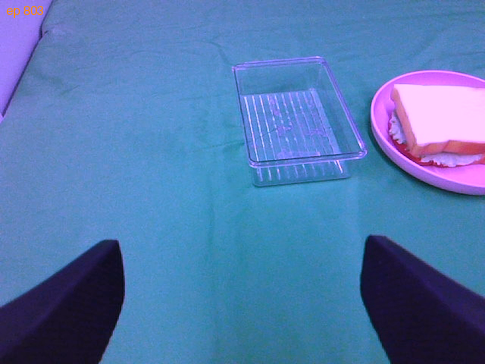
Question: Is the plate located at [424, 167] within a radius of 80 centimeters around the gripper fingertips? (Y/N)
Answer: Y

